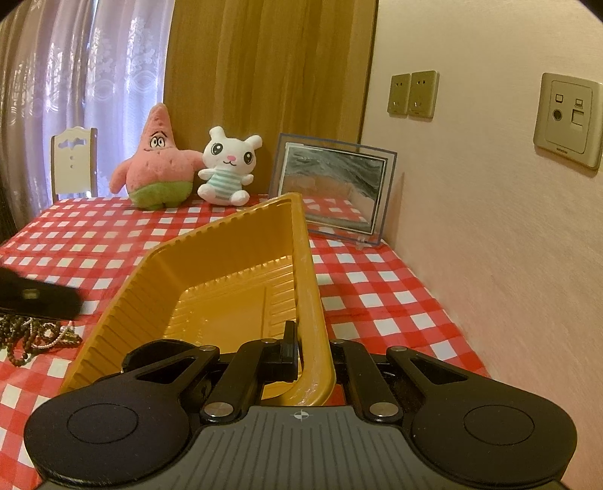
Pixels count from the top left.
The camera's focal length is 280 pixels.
[request] From this vantage point, how far off is the spot at (181, 254)? Reply in plain English.
[reply] The camera is 299 mm from the spot at (181, 254).
[request] Estimate how far from the lens the spot at (317, 153) is. Reply in plain English.
[reply] Close to 473 mm.
[request] What's the distance from my viewpoint to the spot at (128, 54)? Reply in plain English.
[reply] Close to 972 mm.
[request] How far is the spot at (239, 30) from where the picture was taken? Reply in plain English.
[reply] That's 478 mm.
[request] Okay, the spot at (402, 275) versus the spot at (345, 221): which one's closer to the camera? Reply in plain English.
[reply] The nearer one is the spot at (402, 275).
[request] Let me know whether the spot at (472, 137) is farther from the camera than 600 mm. Return a boolean.
[reply] False
